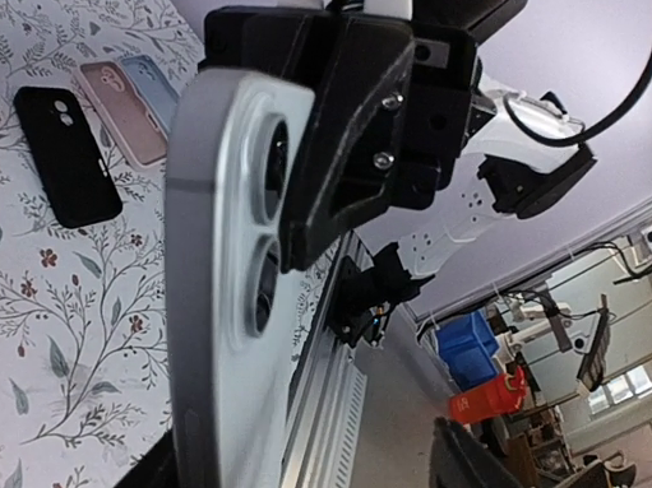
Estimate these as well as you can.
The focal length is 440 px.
1. Of the two, the surface at [365, 292] and the surface at [234, 40], which is closest to the camera?
The surface at [234, 40].
2. How much distance separates the camera from the surface at [4, 214]? I need it in centimeters.
27.8 centimeters.
3. I need to know: is the surface at [160, 459] over 5 centimeters from the camera? (Y/N)
Y.
4. So is the surface at [155, 427] further from the camera than 10 centimeters, would you say? (Y/N)
Y.
5. What's the range from the camera to the surface at [58, 251]? I need it in centimeters.
31.3 centimeters.
